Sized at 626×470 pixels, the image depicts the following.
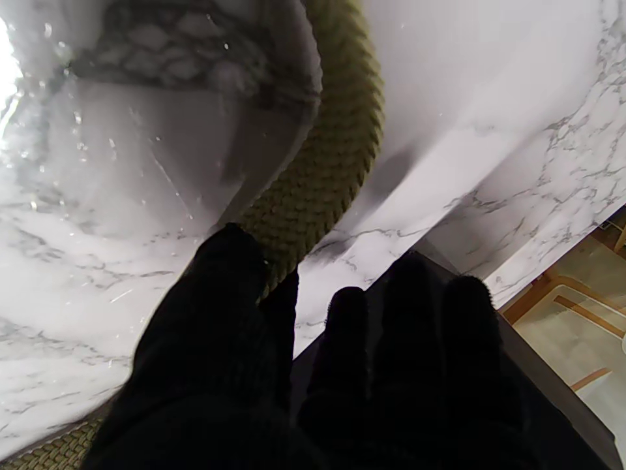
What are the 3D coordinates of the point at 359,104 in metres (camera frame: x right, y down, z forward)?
(0.013, -0.036, 0.100)

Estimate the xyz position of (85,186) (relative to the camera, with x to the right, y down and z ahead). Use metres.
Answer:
(-0.062, -0.013, 0.100)

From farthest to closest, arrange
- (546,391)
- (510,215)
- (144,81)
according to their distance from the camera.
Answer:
(510,215) > (546,391) > (144,81)

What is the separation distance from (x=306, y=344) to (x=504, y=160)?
0.16 metres

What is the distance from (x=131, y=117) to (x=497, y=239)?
0.26 m

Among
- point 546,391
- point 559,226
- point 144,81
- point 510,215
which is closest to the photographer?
point 144,81

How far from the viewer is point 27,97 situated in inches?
3.20

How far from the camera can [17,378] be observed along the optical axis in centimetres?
13.6

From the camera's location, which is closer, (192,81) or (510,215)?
(192,81)

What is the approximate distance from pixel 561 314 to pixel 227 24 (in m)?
0.59

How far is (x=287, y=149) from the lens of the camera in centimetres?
12.1

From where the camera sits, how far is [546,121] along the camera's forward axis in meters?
0.19

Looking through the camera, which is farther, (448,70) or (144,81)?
(448,70)

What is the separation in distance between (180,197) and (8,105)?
0.150 feet

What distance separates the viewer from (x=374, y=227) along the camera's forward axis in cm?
18.0

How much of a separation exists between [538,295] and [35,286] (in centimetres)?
60.9

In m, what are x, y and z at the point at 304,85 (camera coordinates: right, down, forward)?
(-0.002, -0.044, 0.109)

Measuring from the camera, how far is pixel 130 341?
151 mm

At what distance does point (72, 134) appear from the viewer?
0.296ft

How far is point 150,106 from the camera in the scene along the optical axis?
0.308ft

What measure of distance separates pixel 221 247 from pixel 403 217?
0.390 feet

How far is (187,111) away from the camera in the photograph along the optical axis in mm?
99
